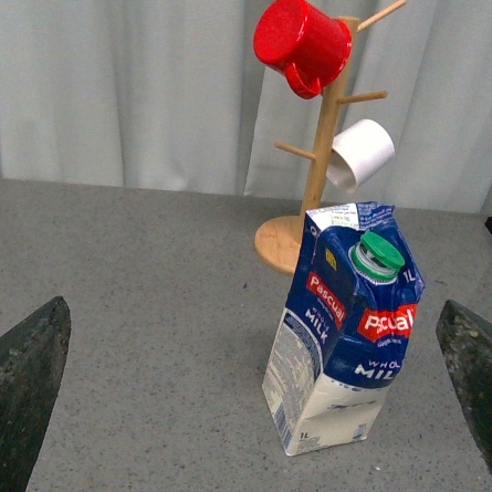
I'd like to know the width of the red cup. (in m) Answer: It's about 0.094 metres across.
Which lies at a shorter distance from the camera: the milk or the red cup? Answer: I'd say the milk.
